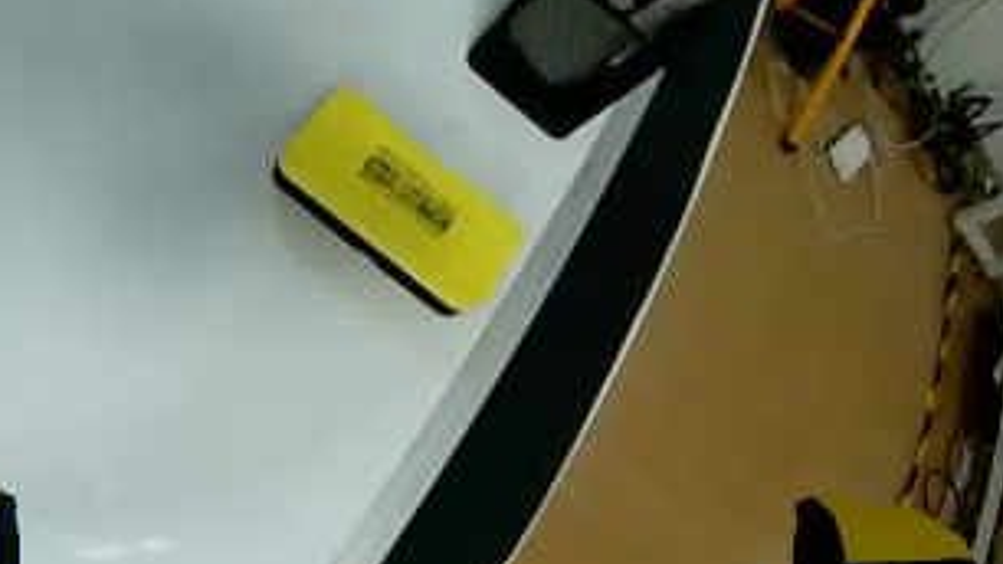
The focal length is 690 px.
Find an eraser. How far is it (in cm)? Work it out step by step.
Position in the image: (398, 198)
Opposite edges: (303, 124), (501, 286)
Size in the image = √((501 − 303)² + (286 − 124)²) = 256 px
Real size ≈ 11.2 cm
Distance = focal length × real size / size in the image = 690 × 11.2 / 256 = 30.2 cm
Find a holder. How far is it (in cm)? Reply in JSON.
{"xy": [562, 40], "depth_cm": 32.5}
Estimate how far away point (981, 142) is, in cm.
210.2
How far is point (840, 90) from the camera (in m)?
1.848
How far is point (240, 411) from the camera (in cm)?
27.5
